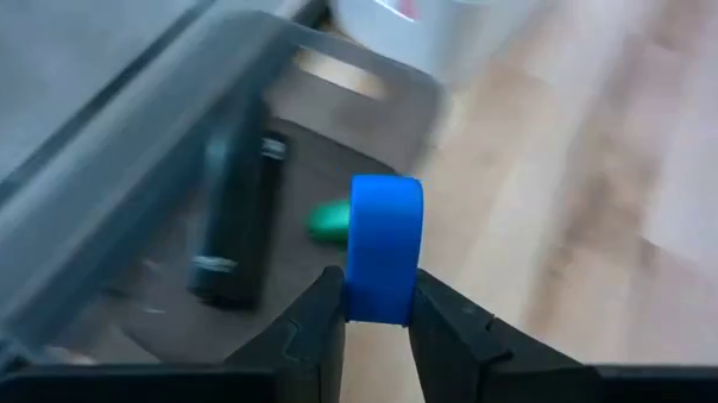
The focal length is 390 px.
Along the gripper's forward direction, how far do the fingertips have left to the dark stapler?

4.4 inches

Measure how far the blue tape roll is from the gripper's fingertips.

0.8 inches

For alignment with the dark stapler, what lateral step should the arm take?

Left: 2.8 inches

